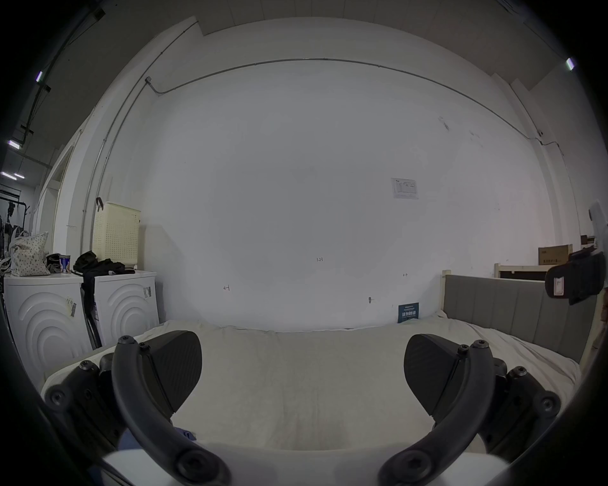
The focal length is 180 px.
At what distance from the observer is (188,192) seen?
1248mm

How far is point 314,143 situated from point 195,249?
3.944 ft

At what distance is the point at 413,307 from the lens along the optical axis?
43.94 inches

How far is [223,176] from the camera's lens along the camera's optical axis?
1.245 metres

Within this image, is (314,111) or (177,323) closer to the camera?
(177,323)

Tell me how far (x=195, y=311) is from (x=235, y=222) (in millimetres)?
754

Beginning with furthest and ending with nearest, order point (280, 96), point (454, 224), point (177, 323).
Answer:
1. point (280, 96)
2. point (454, 224)
3. point (177, 323)

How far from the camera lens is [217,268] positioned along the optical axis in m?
1.190

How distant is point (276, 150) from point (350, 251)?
91.2cm

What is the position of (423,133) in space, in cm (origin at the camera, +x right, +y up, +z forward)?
(110.2, 102.3, 124.1)

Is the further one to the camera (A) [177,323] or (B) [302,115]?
(B) [302,115]

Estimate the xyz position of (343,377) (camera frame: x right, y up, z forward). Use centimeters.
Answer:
(14.9, -50.7, 55.2)

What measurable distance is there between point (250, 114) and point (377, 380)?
194.3 cm

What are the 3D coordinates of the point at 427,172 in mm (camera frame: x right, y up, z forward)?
(1022, 590, 1207)

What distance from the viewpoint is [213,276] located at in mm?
1185

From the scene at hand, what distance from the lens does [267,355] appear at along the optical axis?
73.5cm

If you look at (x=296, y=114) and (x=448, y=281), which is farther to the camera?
(x=296, y=114)

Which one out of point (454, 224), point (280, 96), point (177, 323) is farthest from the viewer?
point (280, 96)

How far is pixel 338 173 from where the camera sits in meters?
1.221

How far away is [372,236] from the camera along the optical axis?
1177mm

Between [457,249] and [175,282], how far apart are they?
7.537 ft

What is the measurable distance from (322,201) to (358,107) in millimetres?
980

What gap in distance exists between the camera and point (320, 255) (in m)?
1.176
